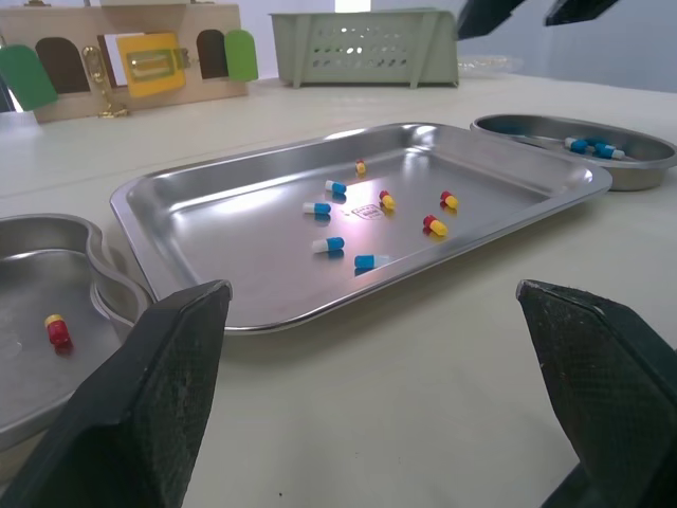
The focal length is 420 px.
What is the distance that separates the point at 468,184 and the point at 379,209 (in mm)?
87

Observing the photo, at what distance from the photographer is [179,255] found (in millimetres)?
254

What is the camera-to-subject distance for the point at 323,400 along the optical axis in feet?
0.52

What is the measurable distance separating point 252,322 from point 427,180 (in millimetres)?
238

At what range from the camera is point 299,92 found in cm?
73.0

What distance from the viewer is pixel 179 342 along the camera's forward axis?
2.78 inches

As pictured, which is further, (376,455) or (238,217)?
(238,217)

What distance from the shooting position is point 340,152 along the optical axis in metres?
0.37

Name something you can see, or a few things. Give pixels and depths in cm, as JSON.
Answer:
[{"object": "tray", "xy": [264, 212], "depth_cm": 30.2}]

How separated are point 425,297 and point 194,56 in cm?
61.2

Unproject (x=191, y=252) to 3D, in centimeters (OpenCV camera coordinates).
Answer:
(-9.3, 0.1, 25.7)

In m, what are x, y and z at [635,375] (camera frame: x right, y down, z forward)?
(0.045, 0.019, 0.064)

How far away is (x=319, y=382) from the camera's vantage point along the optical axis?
0.17 meters

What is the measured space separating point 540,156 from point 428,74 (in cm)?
46.5

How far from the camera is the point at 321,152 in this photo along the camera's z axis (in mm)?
362

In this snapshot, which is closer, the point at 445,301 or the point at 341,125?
the point at 445,301

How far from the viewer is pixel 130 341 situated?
68mm

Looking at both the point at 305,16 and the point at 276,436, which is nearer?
the point at 276,436
